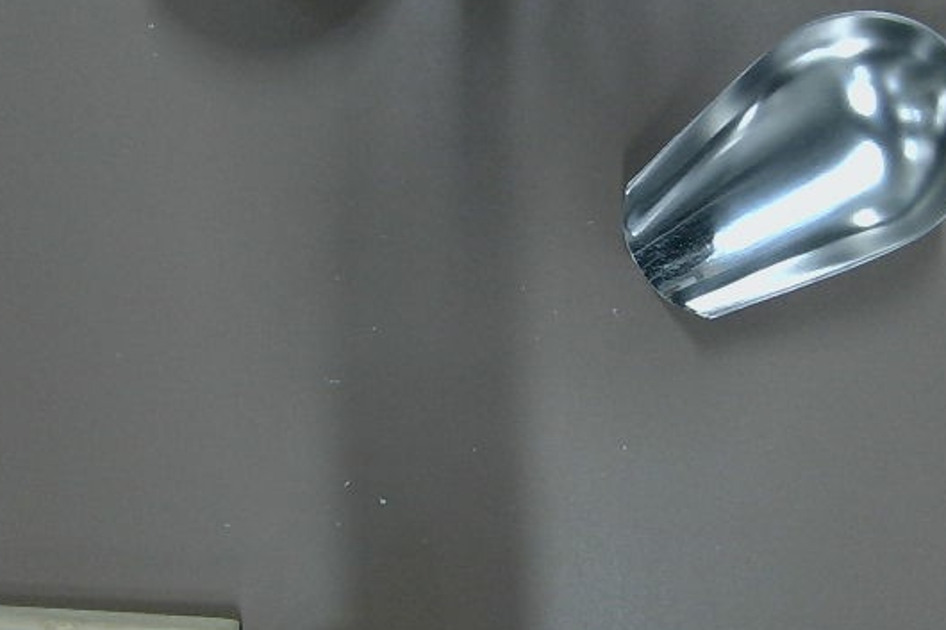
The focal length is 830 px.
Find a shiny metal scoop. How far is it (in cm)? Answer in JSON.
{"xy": [841, 147], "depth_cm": 34.3}
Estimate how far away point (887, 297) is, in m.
0.368
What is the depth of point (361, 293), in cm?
39.9
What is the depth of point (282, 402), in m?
0.404
